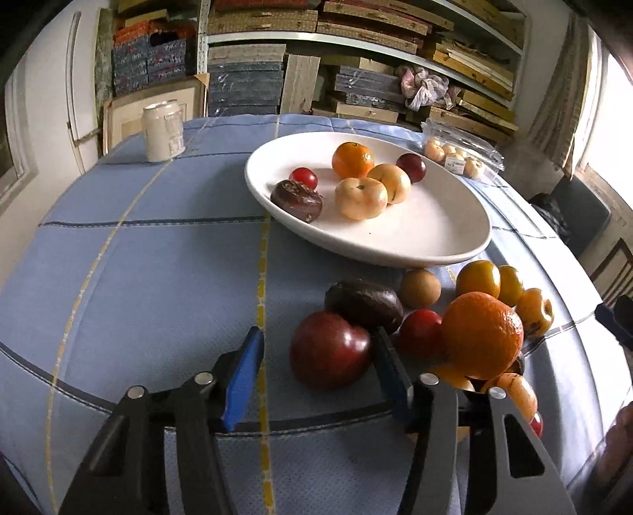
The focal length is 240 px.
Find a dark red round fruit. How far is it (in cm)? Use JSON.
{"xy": [330, 356], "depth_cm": 9.8}
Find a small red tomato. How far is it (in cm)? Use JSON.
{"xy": [304, 176], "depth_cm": 20.8}
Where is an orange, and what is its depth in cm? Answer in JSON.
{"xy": [482, 331], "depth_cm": 8.5}
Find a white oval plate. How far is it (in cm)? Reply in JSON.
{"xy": [440, 224], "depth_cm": 22.8}
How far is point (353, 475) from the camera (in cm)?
8.6
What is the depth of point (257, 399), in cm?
10.9
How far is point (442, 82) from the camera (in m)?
0.916
